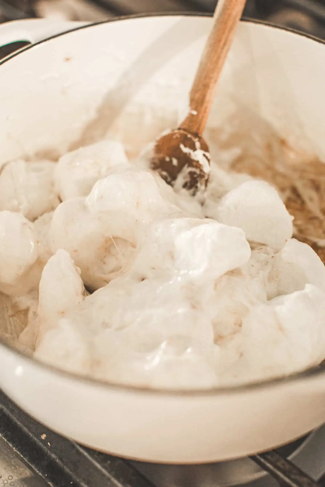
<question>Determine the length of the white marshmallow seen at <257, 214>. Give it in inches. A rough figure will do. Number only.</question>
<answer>2</answer>
